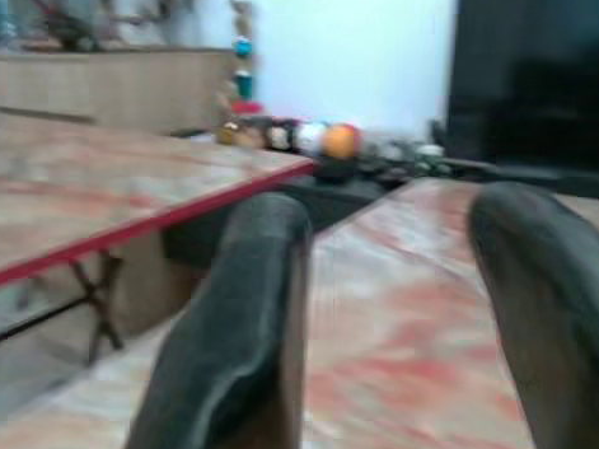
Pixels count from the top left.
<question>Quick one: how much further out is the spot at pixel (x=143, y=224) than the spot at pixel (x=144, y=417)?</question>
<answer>56.7 centimetres</answer>
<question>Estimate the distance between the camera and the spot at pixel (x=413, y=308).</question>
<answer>42.0 centimetres</answer>
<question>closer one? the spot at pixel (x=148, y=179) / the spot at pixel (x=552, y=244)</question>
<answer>the spot at pixel (x=552, y=244)</answer>
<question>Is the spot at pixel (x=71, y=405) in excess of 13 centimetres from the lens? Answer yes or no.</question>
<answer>yes</answer>
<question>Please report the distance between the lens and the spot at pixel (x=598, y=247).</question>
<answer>7.1 centimetres</answer>
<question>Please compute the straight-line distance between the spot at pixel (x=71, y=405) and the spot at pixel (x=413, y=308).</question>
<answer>25.7 centimetres</answer>
